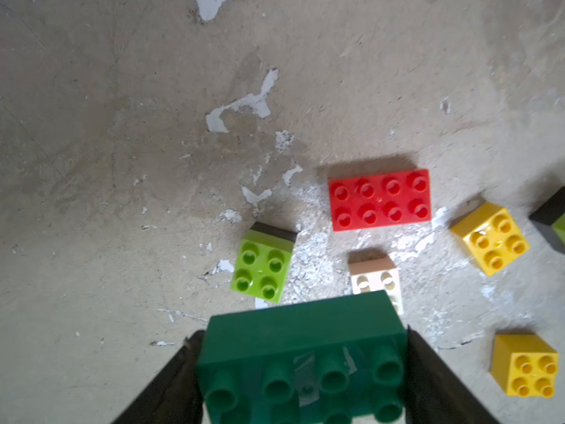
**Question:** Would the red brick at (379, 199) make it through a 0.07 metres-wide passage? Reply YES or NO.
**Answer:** YES.

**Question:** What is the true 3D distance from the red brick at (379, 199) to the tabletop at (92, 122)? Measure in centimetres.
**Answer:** 20.6 centimetres.

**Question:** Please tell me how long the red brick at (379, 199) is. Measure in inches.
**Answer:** 2.5 inches.

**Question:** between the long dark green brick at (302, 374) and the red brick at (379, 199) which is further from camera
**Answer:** The red brick.

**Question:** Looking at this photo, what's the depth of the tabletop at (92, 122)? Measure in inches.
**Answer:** 7.6 inches.

